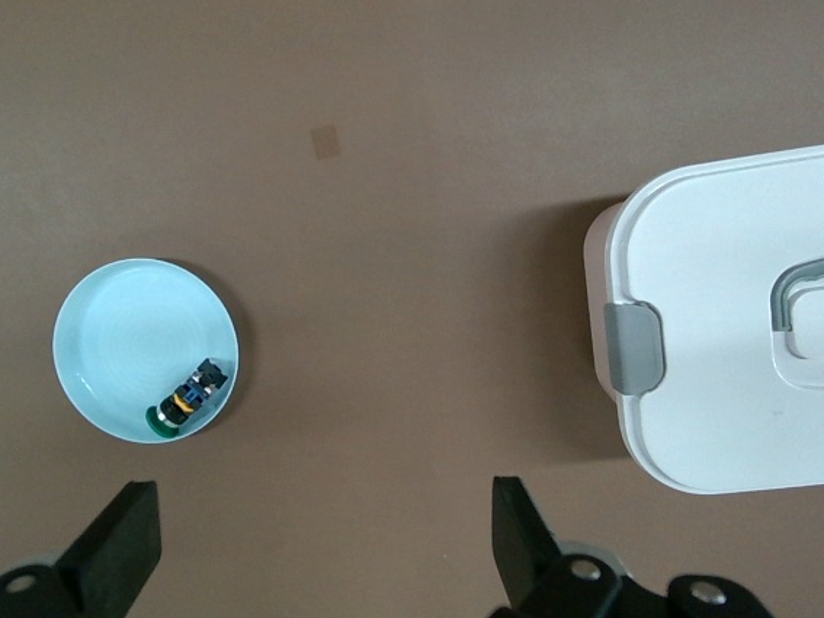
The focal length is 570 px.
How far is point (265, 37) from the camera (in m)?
0.530
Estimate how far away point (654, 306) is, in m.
0.386
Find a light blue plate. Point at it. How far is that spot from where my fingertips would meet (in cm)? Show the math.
Where the fingertips would meet: pixel (329, 488), depth ≈ 16.4 cm
Light blue plate: pixel (143, 320), depth ≈ 56.3 cm
Ahead = object depth - fingertip depth = 56.3 - 16.4 = 39.9 cm
Right of the fingertips ≈ -21.2 cm
Down from the fingertips ≈ -1.7 cm
Straight-line distance = √(ahead² + right² + down²) = √(39.9² + (-21.2)² + (-1.7)²) = 45.2 cm
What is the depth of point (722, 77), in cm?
51.4
